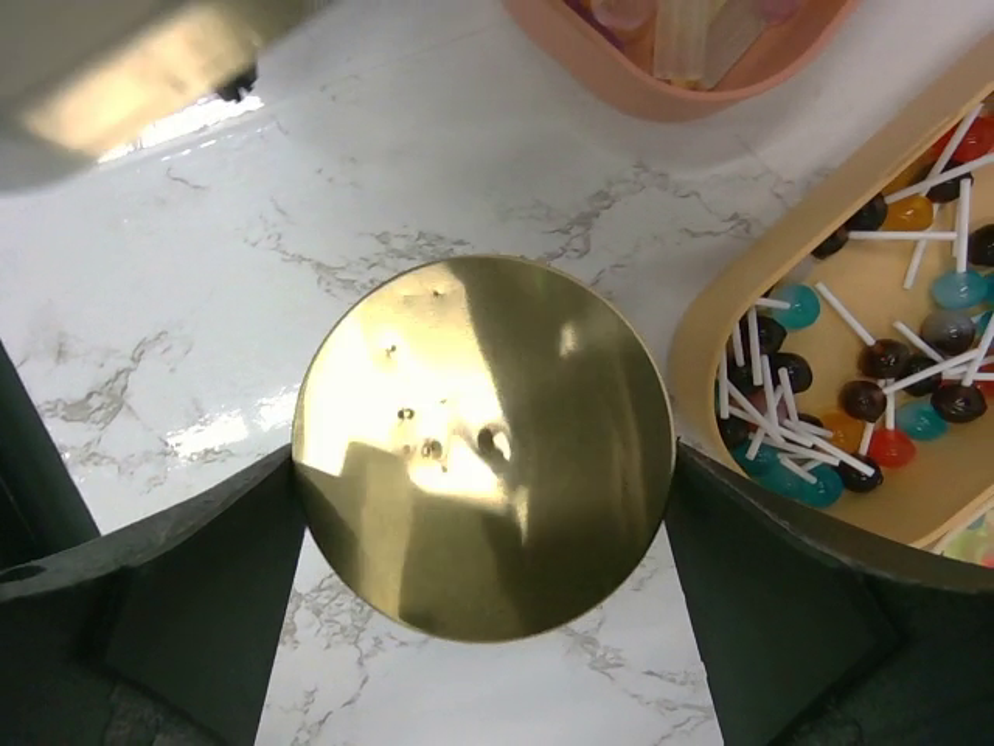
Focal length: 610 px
The round gold lid has a width of 79 millimetres.
From the viewpoint of this photo, the gummy tray at (929, 498) is 198 millimetres away.
As far as I can tell, the round gold lid is 125 millimetres from the camera.
